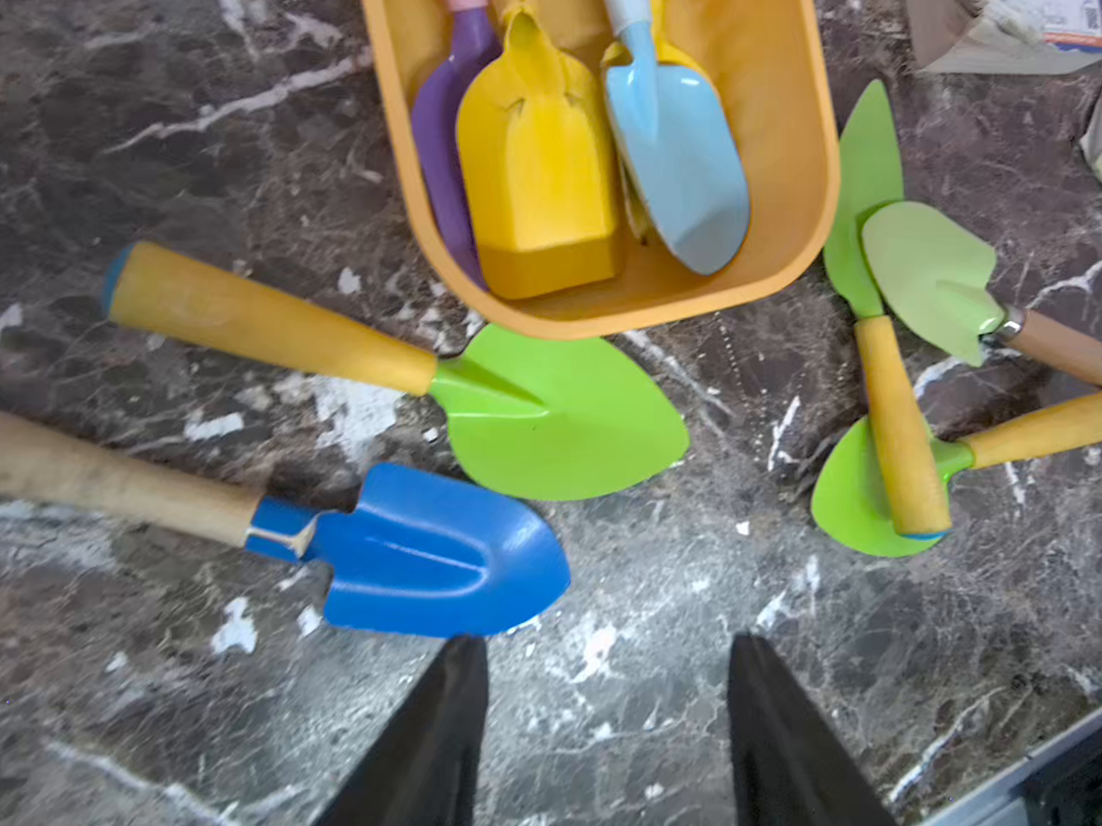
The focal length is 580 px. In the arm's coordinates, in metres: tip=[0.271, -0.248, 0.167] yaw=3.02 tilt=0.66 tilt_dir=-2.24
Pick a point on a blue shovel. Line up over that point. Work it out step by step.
Blue shovel: at (425, 548)
Going straight down, the gripper lands at: (474, 503)
Gap right in the picture ≈ -0.018 m
Gap up in the picture ≈ -0.016 m
Picture right, in the arm's axes = (cos(yaw), sin(yaw)) = (cos(3.02), sin(3.02)) = (-0.993, 0.121)
Picture up, in the arm's axes = (-sin(yaw), cos(yaw)) = (-0.121, -0.993)
Move = gap right × picture right + gap up × picture up = -0.018 × (-0.993, 0.121) + (-0.016) × (-0.121, -0.993) = (0.020, 0.014) m
New position = tip + move = (0.271, -0.248) + (0.020, 0.014) = (0.291, -0.234) m
Length of the move = √(0.020² + 0.014²) = 0.024 m
Lined up already (within 0.02 m)? 0.024 ≥ 0.02, so no
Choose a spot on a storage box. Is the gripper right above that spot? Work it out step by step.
Storage box: at (784, 49)
Going straight down, the gripper lands at: (474, 503)
Gap right in the picture ≈ 0.111 m
Gap up in the picture ≈ 0.168 m
Picture right, in the arm's axes = (cos(yaw), sin(yaw)) = (cos(3.02), sin(3.02)) = (-0.993, 0.121)
Picture up, in the arm's axes = (-sin(yaw), cos(yaw)) = (-0.121, -0.993)
Move = gap right × picture right + gap up × picture up = 0.111 × (-0.993, 0.121) + 0.168 × (-0.121, -0.993) = (-0.131, -0.153) m
New position = tip + move = (0.271, -0.248) + (-0.131, -0.153) = (0.140, -0.401) m
Length of the move = √((-0.131)² + (-0.153)²) = 0.201 m
Lined up (within 0.02 m)? 0.201 ≥ 0.02, so no
